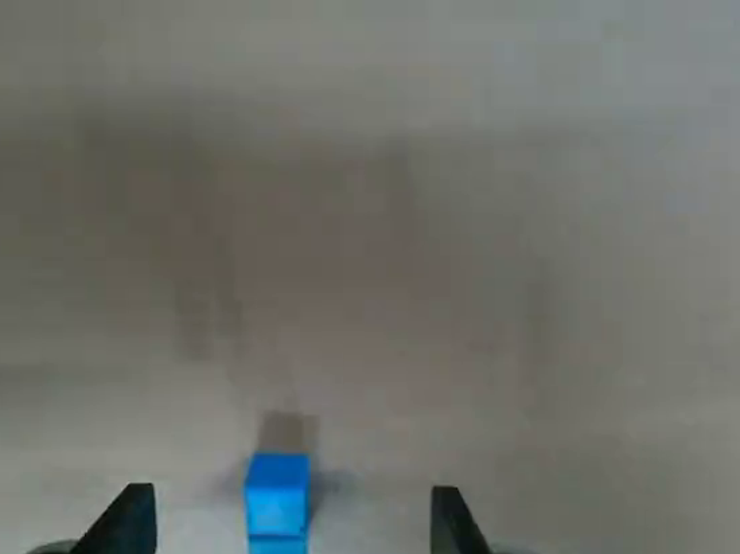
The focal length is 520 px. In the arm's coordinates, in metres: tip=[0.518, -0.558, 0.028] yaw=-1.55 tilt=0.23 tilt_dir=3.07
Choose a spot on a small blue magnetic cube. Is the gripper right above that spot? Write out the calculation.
Small blue magnetic cube: at (277, 476)
Spot straight below the gripper: (303, 440)
Error right in the image ≈ -0.007 m
Error up in the image ≈ -0.006 m
Image right, in the arm's axes = (cos(yaw), sin(yaw)) = (cos(-1.55), sin(-1.55)) = (0.021, -1.000)
Image up, in the arm's axes = (-sin(yaw), cos(yaw)) = (1.000, 0.021)
Move = error right × image right + error up × image up = -0.007 × (0.021, -1.000) + (-0.006) × (1.000, 0.021) = (-0.006, 0.007) m
Goal = tip + move = (0.518, -0.558) + (-0.006, 0.007) = (0.512, -0.551) m
Length of the move = √((-0.006)² + 0.007²) = 0.009 m
Lined up (within 0.02 m)? 0.009 < 0.02, so yes
